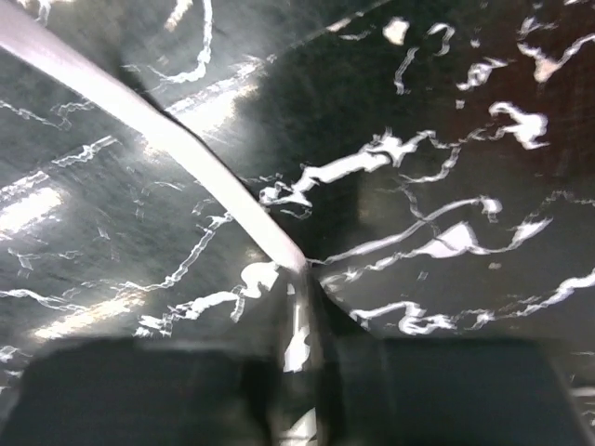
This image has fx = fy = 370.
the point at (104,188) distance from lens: 0.133 m
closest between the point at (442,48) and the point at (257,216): the point at (442,48)
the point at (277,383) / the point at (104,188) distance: 0.095 m
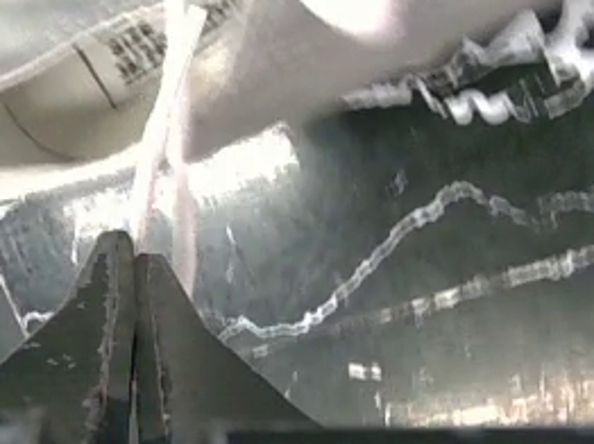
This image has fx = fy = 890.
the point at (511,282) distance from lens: 0.231 m
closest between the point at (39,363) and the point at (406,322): the point at (39,363)
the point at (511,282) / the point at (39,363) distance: 0.159 m
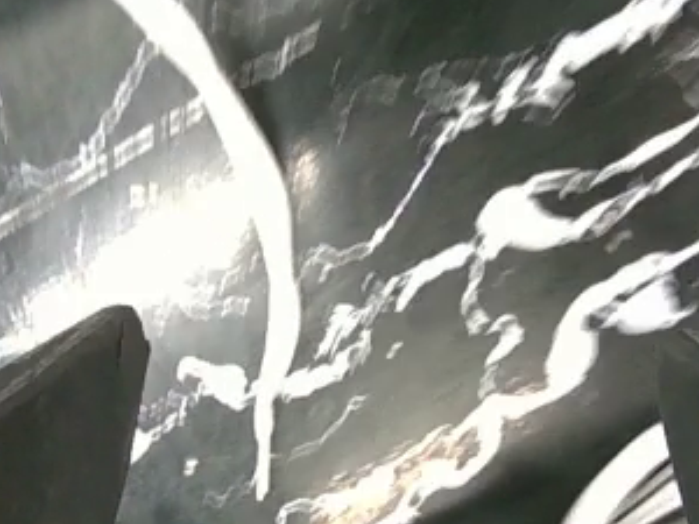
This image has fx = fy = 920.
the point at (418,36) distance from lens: 0.260 m
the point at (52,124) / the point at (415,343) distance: 0.126 m
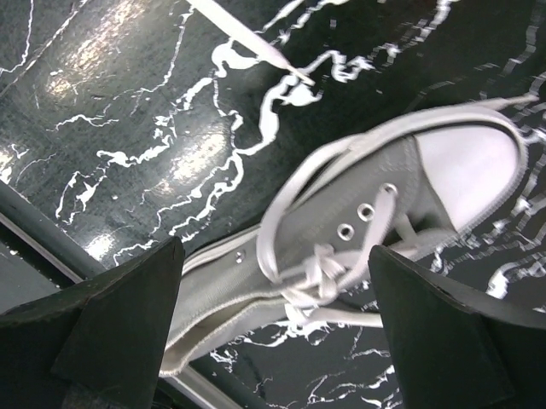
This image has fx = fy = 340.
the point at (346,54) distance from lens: 0.200 m
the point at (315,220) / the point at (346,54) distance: 0.102 m
